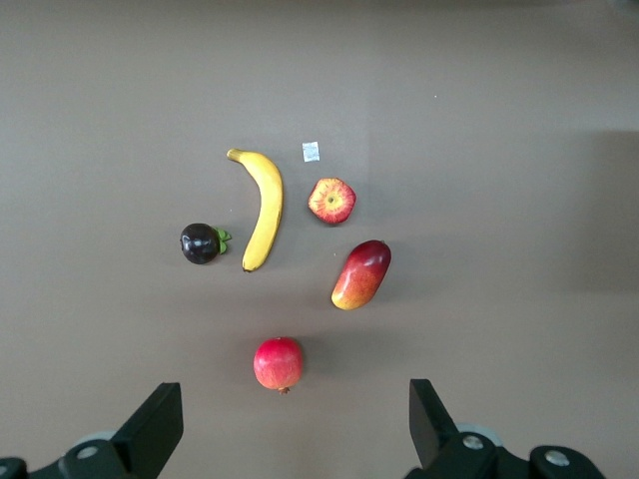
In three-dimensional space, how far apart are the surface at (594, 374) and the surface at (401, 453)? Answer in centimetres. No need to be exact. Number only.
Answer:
36
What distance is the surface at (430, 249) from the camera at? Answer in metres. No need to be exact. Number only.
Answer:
0.63
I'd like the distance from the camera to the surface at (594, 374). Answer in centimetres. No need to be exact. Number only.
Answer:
67
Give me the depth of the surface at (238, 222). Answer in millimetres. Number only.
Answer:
619
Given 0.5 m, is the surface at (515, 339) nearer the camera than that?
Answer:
no
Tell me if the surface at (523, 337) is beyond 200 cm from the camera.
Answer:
no
